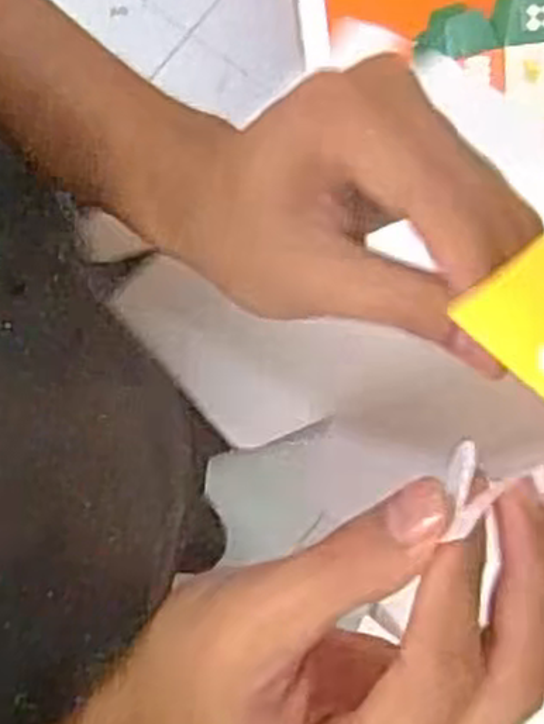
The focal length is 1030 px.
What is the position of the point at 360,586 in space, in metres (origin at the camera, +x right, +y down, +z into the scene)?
(0.020, 0.051, 0.247)

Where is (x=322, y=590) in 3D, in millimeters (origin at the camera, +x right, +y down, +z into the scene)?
(12, 52, 249)

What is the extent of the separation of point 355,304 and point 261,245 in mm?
34

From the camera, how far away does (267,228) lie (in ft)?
0.949

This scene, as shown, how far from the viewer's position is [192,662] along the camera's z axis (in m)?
0.271

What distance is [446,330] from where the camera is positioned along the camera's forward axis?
272mm

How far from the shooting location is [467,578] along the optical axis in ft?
0.799

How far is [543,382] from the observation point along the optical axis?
0.245m

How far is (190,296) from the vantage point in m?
0.401

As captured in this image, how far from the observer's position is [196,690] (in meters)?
0.269

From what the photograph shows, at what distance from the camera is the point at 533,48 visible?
610mm

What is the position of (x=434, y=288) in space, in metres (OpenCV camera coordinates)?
(0.043, -0.020, 0.270)

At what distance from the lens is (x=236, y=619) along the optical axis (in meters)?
0.259
